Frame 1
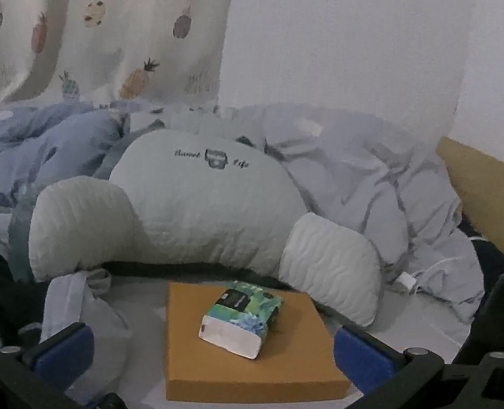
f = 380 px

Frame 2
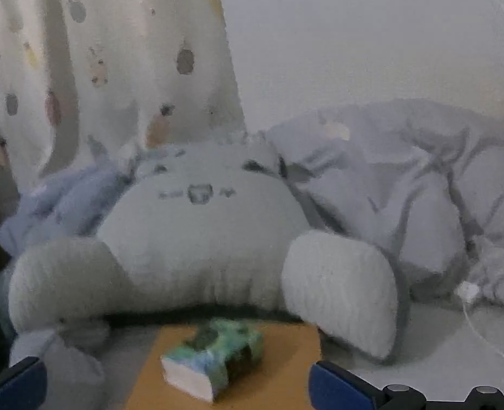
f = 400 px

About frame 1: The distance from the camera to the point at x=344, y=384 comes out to 0.527 meters.
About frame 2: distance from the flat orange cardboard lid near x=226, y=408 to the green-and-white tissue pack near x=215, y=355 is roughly 0.078 meters
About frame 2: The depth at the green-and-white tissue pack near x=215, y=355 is 0.532 meters.
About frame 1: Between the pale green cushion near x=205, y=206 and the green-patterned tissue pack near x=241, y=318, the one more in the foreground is the green-patterned tissue pack.
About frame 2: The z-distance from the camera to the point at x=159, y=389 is 0.537 meters.
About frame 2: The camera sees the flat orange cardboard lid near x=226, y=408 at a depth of 0.492 meters.
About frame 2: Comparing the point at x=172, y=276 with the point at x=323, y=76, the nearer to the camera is the point at x=172, y=276.
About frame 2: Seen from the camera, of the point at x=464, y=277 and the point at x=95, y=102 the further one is the point at x=95, y=102.
